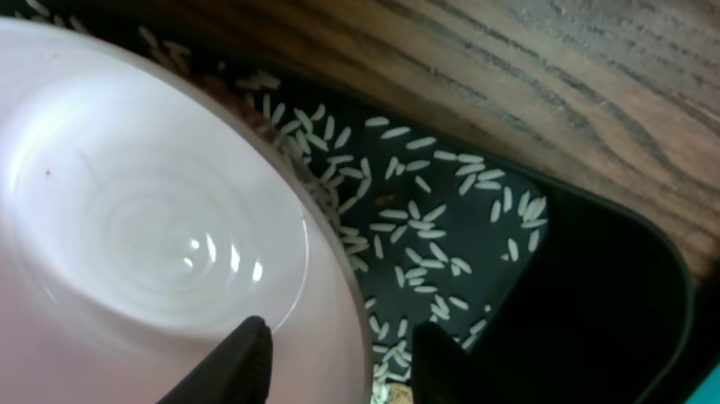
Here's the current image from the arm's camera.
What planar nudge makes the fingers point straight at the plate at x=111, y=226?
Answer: 2.6 inches left, 0.2 inches up
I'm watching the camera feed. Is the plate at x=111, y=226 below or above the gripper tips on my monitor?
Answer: Above
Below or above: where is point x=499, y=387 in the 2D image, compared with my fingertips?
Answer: Below
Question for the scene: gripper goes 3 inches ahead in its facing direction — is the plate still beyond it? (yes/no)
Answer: No
